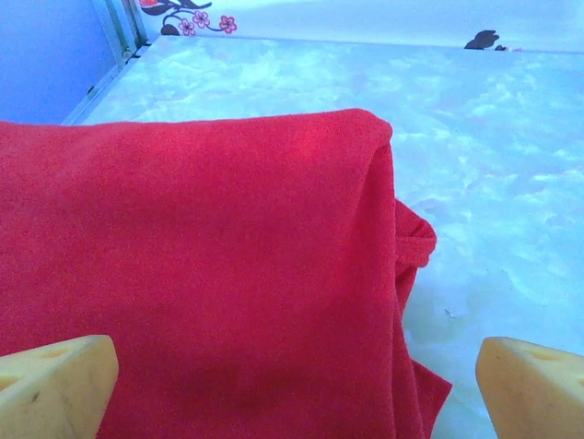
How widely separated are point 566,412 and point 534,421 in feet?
0.03

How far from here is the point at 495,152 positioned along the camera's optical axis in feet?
0.84

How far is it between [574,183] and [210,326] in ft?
0.80

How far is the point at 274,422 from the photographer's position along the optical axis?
12.3cm

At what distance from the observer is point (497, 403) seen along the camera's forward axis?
0.09 meters

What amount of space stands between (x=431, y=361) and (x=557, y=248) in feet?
0.35

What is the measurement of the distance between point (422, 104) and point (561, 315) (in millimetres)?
188

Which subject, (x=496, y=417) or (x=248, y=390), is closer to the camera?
(x=496, y=417)

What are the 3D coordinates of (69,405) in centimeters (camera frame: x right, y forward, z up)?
(-4.7, 7.6, -4.0)

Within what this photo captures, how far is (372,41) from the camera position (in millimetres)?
404

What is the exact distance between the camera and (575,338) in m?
0.17

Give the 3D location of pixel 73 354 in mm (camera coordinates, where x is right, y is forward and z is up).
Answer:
(-48, 78, -29)

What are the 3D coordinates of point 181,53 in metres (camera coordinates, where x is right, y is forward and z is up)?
(-0.112, 0.363, 0.167)

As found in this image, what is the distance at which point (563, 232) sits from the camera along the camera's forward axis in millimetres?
208

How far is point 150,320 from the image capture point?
141mm

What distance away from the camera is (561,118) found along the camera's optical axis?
28.0 cm

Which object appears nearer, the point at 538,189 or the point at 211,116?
the point at 538,189

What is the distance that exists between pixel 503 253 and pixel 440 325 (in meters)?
0.06

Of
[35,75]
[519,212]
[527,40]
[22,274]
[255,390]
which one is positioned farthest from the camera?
[527,40]

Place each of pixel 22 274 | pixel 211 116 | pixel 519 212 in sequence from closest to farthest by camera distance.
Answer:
pixel 22 274
pixel 519 212
pixel 211 116

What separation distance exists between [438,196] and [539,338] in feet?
0.31

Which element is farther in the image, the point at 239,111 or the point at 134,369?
the point at 239,111

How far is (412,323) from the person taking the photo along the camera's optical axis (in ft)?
0.57
